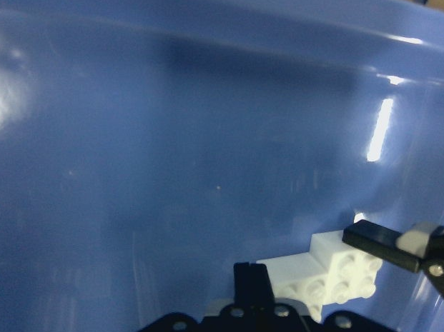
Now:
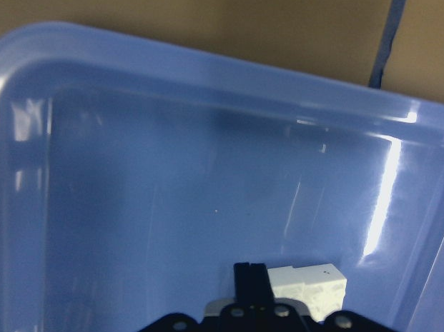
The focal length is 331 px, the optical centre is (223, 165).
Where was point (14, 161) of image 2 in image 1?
out of view
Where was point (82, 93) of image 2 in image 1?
[17, 24]
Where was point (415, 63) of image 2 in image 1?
out of view
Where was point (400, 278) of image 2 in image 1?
hidden
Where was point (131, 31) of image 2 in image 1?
out of view
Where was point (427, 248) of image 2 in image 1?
out of view
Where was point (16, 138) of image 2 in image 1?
out of view
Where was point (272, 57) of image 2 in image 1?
out of view
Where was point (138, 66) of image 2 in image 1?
out of view
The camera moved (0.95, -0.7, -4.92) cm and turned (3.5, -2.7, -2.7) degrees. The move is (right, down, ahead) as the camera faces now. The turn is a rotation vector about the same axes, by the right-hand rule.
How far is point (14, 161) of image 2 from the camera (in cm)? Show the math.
Same point in image 1: out of view, so can't triangulate
Depth by eye: about 14.8 cm
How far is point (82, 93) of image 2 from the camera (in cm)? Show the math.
Same point in image 1: (17, 24)
Lens distortion: small
Corrected for the turn = (17, 24) rotated by (-3.5, 2.7, 2.7) degrees = (49, 42)
Shift in y = 42 - 93 = -51 px
Pixels from centre = 42 - 165 = -123 px
Depth = (focal length * move down - pixels from centre * move ahead) / shift = (331 * (-0.7) - (-123) * (-4.92)) / (-51) = (-231.7 - 605.16) / (-51) = -836.86 / (-51) = 16.4 cm
